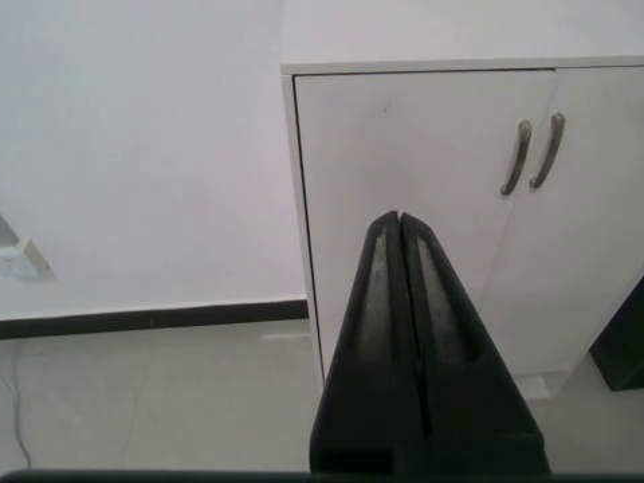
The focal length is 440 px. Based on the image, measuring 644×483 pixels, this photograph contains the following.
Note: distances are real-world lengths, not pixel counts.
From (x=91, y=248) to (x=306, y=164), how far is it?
0.656 m

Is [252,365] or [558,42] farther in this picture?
[252,365]

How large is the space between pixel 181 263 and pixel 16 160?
0.332m

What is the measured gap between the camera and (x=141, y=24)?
24.88 inches

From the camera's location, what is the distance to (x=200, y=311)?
107.0 cm

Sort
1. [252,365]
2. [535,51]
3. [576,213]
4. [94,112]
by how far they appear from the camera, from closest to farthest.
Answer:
1. [535,51]
2. [576,213]
3. [94,112]
4. [252,365]

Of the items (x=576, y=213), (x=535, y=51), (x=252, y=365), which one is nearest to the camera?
(x=535, y=51)

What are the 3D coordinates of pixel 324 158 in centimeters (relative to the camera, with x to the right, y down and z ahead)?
(0.3, -8.1, 43.8)

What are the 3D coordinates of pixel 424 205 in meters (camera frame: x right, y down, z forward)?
(0.117, -0.040, 0.493)

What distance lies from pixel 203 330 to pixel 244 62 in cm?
66.6

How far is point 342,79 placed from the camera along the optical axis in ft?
1.254

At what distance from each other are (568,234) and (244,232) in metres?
0.591

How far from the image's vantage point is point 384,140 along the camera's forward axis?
42.8cm

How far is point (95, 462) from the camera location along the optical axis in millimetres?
877

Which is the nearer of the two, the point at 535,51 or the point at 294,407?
the point at 535,51

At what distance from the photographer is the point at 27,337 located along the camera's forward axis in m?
1.102

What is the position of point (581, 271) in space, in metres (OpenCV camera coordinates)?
(0.380, 0.044, 0.613)

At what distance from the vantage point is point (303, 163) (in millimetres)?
439

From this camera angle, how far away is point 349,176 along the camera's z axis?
45.6 cm

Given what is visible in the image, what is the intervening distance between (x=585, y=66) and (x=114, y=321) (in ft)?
3.471

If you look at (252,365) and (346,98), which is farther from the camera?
(252,365)

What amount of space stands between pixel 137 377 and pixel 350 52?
2.986 feet

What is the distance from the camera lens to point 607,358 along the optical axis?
94.2cm
